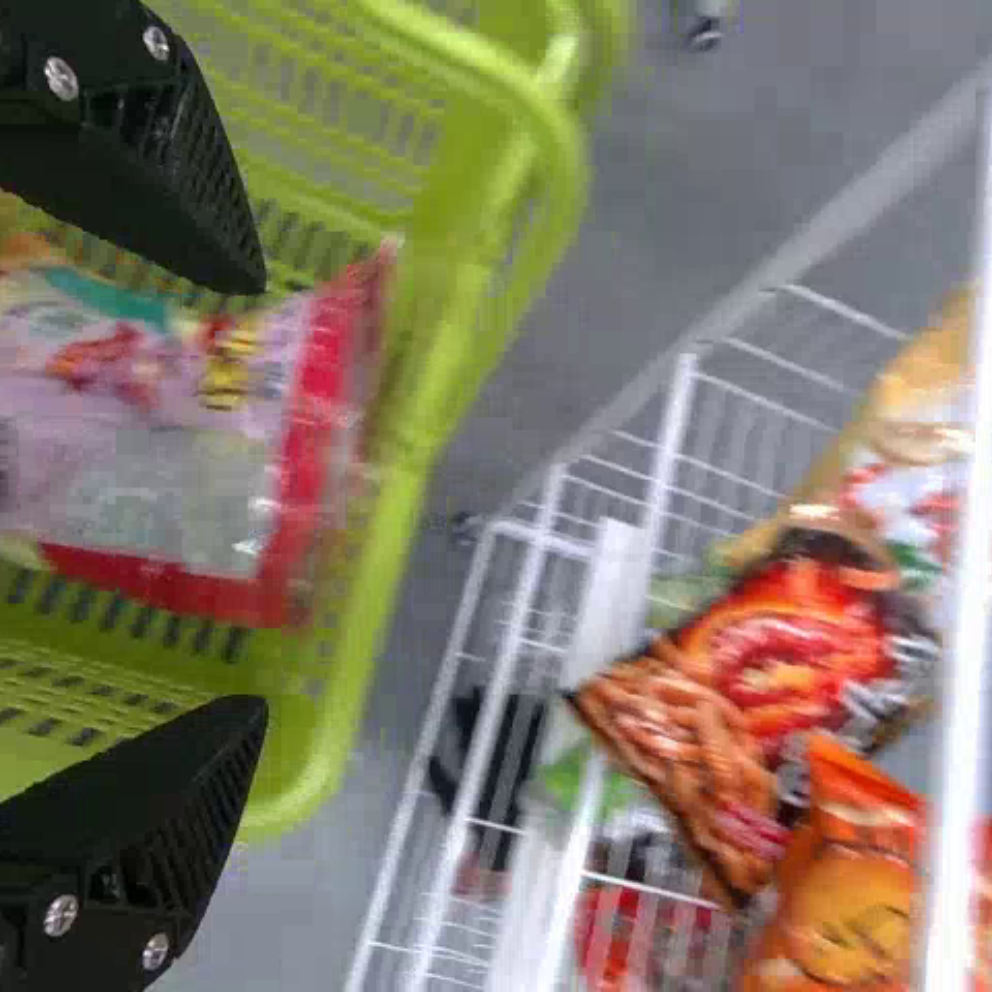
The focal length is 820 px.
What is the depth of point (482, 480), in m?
1.229
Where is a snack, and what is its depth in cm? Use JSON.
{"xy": [815, 645], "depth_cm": 45.7}
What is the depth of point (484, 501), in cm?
122.2
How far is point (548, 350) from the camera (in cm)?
131.7
